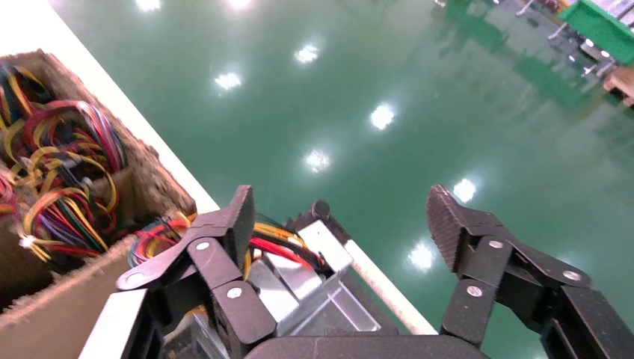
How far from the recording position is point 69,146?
319mm

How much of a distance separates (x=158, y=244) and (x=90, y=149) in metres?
0.128

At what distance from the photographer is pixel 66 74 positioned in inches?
13.30

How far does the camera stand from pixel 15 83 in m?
0.315

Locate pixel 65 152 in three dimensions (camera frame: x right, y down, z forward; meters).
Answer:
(-0.238, -0.028, 0.303)

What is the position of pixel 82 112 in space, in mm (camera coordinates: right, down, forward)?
(-234, -70, 320)

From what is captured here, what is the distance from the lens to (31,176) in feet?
0.939

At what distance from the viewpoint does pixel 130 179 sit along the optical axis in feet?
1.094

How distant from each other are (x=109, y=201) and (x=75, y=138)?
0.077 meters

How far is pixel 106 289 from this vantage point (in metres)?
0.271

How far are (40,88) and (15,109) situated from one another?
0.045 m

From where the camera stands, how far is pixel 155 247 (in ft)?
0.939

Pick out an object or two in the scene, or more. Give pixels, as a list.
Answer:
- power supply (299, 273)

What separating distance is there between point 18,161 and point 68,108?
66mm

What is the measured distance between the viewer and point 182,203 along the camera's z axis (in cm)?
31.2
